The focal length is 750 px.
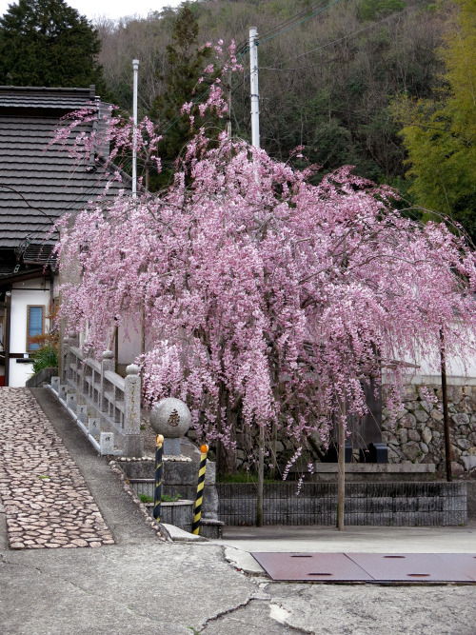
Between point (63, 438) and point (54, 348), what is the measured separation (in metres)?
5.10

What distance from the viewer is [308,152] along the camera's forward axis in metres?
33.5

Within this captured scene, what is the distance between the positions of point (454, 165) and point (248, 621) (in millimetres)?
22021

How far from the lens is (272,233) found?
1015 centimetres

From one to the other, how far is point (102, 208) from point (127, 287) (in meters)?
1.81

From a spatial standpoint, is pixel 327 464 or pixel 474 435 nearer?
pixel 327 464

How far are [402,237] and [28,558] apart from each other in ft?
23.0

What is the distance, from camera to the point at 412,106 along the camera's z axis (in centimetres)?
3391

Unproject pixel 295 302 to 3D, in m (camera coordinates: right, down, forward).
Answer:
(0.76, -0.20, 9.88)

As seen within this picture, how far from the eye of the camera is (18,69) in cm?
3058

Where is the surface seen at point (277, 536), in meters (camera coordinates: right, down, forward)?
(0.51, 2.83, 9.73)

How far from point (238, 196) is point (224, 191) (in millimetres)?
615

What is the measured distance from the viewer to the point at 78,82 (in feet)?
98.5

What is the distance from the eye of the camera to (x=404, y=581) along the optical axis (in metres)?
5.82

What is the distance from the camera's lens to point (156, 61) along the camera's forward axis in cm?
4028

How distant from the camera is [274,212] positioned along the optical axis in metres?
10.9

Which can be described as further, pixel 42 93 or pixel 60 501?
pixel 42 93

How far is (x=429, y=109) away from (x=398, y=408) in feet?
78.0

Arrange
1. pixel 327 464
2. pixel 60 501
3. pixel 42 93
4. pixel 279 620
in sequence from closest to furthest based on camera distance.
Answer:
pixel 279 620, pixel 60 501, pixel 327 464, pixel 42 93

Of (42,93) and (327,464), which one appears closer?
(327,464)

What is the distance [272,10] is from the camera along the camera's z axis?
4562 centimetres

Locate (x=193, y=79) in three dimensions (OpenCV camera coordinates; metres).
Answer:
(-1.45, -7.82, 24.72)

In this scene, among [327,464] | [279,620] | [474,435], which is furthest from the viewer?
[474,435]
